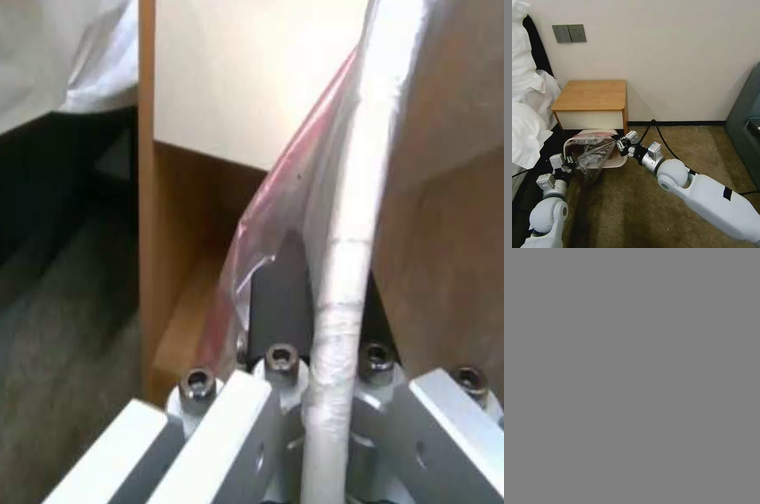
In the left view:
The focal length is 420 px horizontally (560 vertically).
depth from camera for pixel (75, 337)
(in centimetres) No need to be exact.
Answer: roughly 57 centimetres
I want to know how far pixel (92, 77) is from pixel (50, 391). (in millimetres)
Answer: roughly 293 millimetres
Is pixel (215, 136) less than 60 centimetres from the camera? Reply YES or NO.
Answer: YES
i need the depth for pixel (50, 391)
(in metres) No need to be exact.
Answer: roughly 0.52 metres
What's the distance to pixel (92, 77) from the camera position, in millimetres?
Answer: roughly 398 millimetres
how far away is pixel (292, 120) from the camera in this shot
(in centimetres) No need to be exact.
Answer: roughly 33 centimetres
